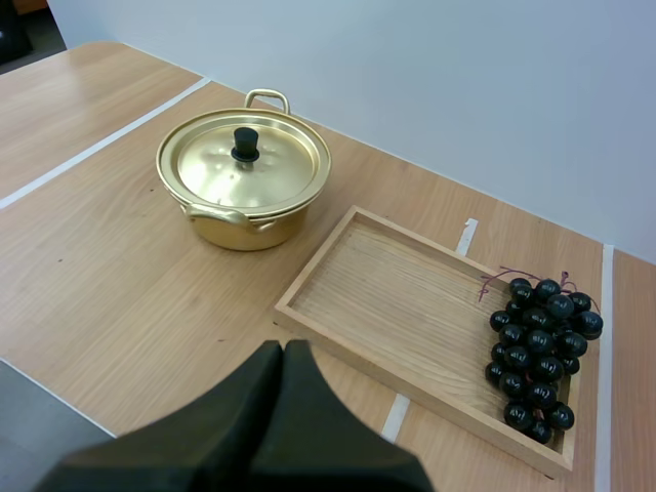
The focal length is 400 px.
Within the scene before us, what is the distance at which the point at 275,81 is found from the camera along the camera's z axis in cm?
56.6

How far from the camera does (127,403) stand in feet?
1.00

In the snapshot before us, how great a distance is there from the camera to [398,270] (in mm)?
413

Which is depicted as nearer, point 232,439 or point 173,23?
point 232,439

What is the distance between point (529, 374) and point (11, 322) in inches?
17.08

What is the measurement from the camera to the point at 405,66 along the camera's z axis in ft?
1.53

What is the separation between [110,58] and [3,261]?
40.4 centimetres

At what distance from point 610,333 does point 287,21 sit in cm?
51.7

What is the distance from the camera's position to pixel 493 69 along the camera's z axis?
1.387 feet

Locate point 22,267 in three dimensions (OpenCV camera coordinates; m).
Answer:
(-0.287, 0.016, 0.366)

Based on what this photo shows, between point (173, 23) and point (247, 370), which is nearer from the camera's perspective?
point (247, 370)

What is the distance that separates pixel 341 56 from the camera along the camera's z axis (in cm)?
49.5

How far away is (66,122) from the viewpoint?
0.51 meters

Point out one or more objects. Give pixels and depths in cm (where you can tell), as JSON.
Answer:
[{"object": "pot", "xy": [241, 231]}, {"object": "wooden tray", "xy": [400, 297], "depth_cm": 39.1}]

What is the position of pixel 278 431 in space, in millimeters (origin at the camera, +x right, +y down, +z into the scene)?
(-8, 29, 64)

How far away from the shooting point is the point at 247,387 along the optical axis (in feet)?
0.27

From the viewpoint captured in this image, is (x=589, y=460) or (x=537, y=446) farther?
(x=589, y=460)

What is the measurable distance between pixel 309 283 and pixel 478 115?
0.929 feet
